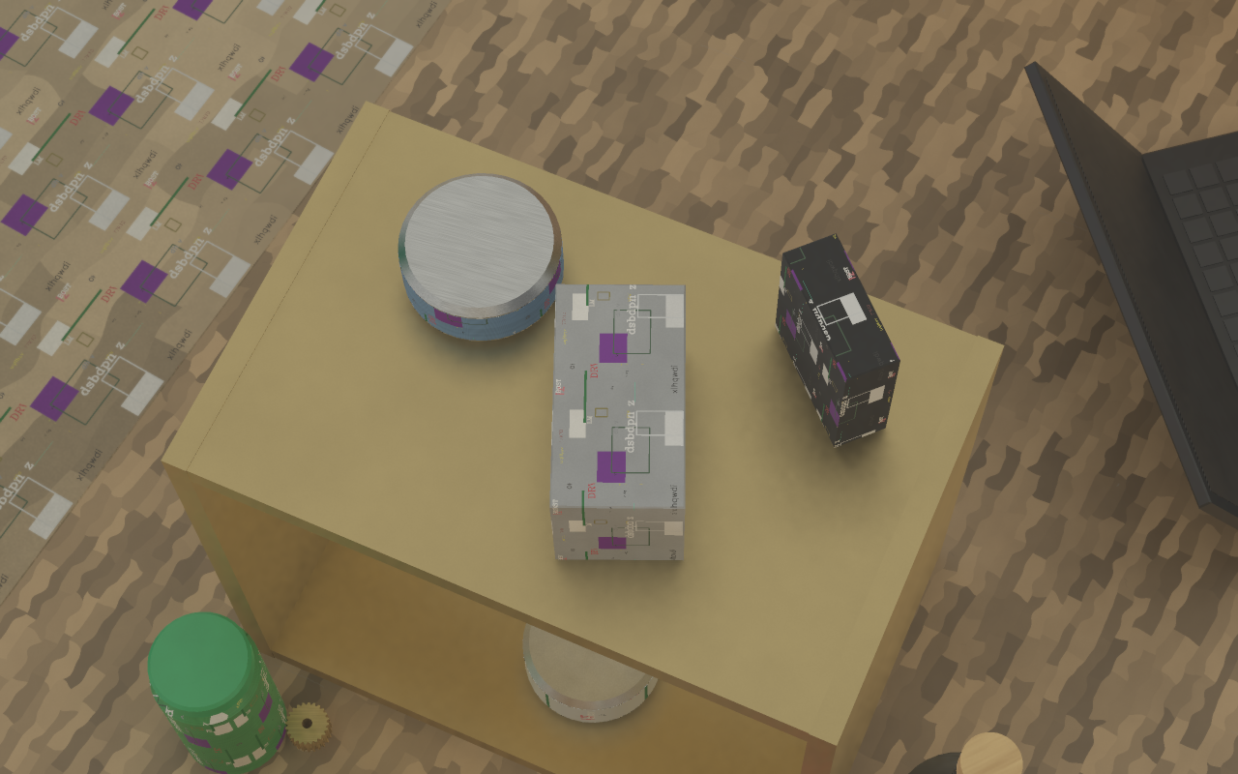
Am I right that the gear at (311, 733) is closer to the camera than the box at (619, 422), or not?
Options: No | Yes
No
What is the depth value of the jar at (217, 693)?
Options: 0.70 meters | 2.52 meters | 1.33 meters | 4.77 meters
1.33 meters
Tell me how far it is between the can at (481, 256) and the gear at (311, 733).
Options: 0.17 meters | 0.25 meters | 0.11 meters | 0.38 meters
0.38 meters
